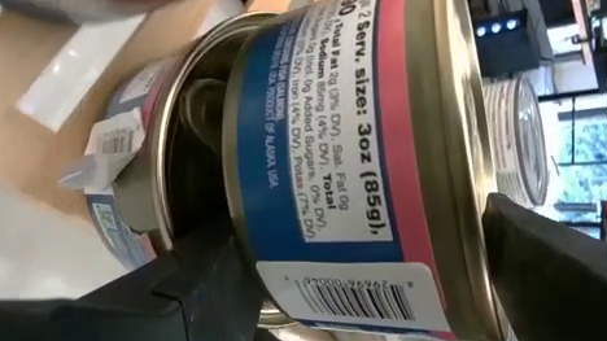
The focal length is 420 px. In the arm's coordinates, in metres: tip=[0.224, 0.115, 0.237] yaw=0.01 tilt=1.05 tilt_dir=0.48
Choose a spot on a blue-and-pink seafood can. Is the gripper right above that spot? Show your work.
Blue-and-pink seafood can: pixel (362, 153)
Where the gripper would land: (209, 205)
Error right in the picture: about -0.034 m, ignoring height (the point only appears right of the landing spot because of the viewpoint)
Error up in the picture: about 0.015 m
Picture right, in the arm's axes = (cos(yaw), sin(yaw)) = (cos(0.01), sin(0.01)) = (1.000, 0.010)
Picture up, in the arm's axes = (-sin(yaw), cos(yaw)) = (-0.010, 1.000)
Move = error right * picture right + error up * picture up = -0.034 * (1.000, 0.010) + 0.015 * (-0.010, 1.000) = (-0.034, 0.015) m
Target = tip + move = (0.224, 0.115) + (-0.034, 0.015) = (0.190, 0.130) m
Distance to move = sqrt((-0.034)^2 + 0.015^2) = 0.037 m
Lined up (within 0.02 m)? 0.037 >= 0.02, so no
